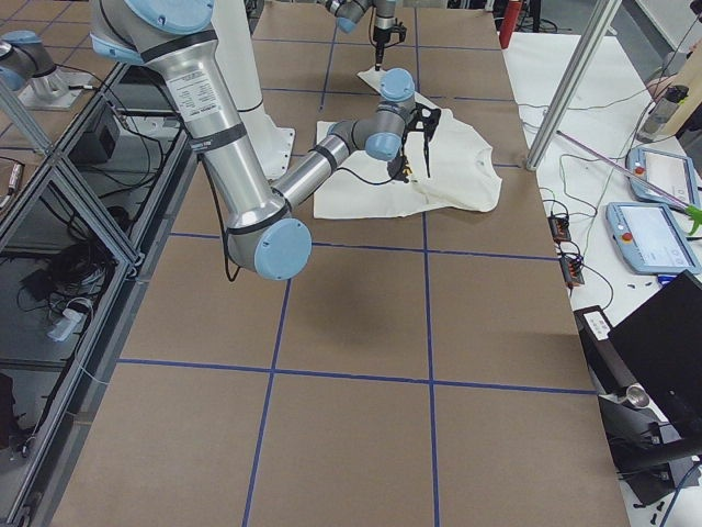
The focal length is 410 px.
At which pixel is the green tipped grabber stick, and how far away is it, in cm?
(694, 213), 135.4 cm
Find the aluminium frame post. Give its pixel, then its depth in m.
(601, 18), 1.023 m
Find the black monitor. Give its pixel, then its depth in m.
(658, 346), 0.878 m
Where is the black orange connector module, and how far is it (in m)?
(559, 227), 1.379 m
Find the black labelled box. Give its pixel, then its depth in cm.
(611, 369), 107.5 cm
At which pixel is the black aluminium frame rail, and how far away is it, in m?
(157, 169), 2.454 m
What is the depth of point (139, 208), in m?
2.289
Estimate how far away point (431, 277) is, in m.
1.183
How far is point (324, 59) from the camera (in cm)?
186.4
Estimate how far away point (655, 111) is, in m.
1.638
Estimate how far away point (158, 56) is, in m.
0.570
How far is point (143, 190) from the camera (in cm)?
235.8
